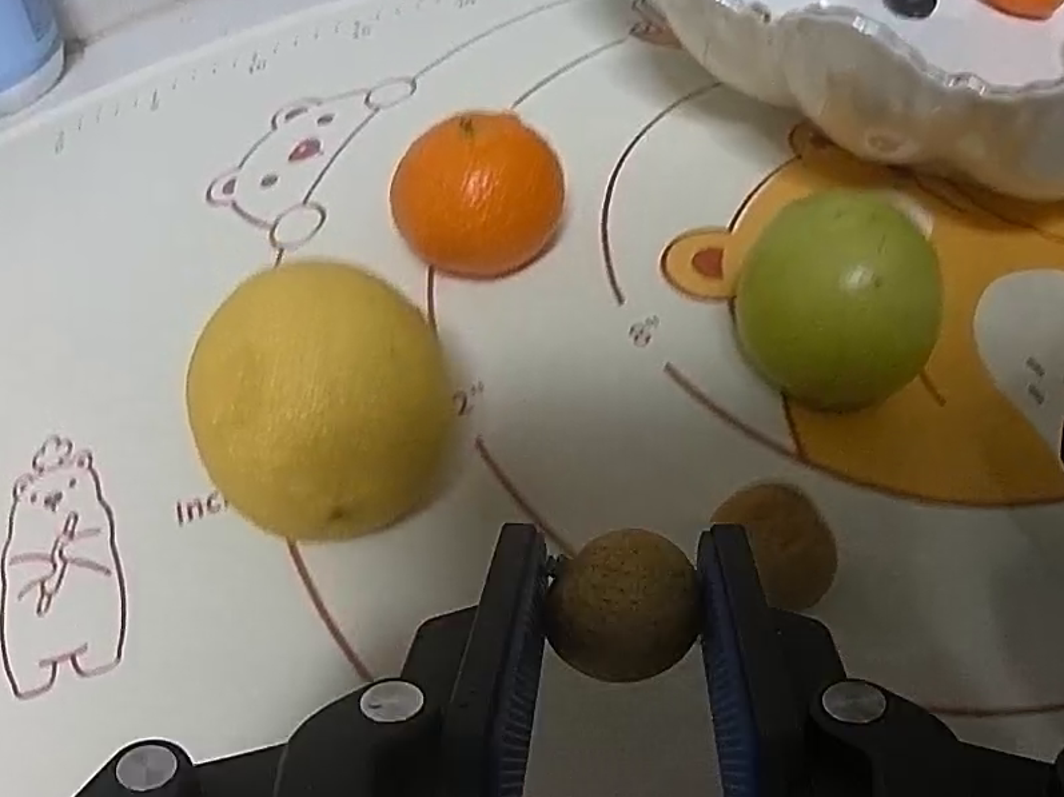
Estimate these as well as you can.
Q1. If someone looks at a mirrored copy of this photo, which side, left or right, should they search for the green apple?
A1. left

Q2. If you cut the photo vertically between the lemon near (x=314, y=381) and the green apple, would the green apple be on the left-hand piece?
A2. no

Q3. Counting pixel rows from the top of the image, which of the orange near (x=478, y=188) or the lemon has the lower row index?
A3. the orange

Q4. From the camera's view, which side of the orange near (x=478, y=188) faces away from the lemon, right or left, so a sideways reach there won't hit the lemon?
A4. right

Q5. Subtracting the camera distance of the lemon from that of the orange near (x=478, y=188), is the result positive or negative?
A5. positive

